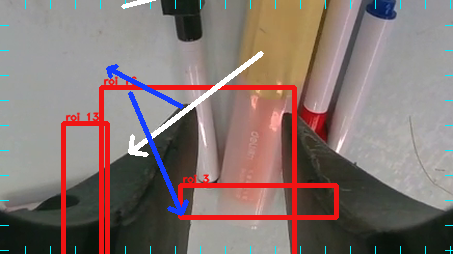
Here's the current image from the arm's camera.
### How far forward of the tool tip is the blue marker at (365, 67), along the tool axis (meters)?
0.014 metres

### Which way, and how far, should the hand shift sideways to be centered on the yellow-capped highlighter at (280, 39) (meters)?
0.014 metres right

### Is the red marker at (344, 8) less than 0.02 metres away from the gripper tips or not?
no

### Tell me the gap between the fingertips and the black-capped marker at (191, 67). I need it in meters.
0.027 metres

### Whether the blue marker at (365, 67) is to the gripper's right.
yes

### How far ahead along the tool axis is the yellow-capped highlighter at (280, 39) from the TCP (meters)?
0.017 metres

